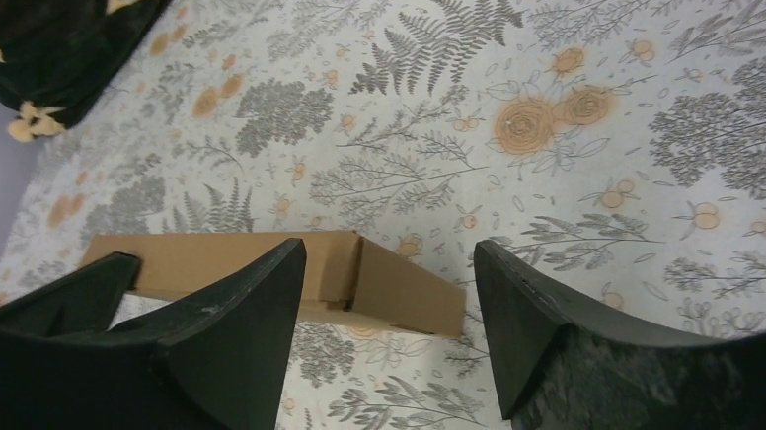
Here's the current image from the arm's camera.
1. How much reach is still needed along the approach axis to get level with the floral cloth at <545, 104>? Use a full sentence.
The forward offset of the floral cloth at <545, 104> from the gripper's fingertips along the gripper's axis is 15.9 cm.
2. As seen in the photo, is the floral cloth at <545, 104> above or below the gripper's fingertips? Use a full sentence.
In the photo, the floral cloth at <545, 104> is above the gripper's fingertips.
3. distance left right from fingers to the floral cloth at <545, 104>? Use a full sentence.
Lining my fingers up with the floral cloth at <545, 104> takes a sideways move of 10.8 cm to the right.
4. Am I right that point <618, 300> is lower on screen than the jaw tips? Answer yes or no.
Yes.
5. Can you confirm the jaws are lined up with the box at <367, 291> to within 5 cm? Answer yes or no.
Yes
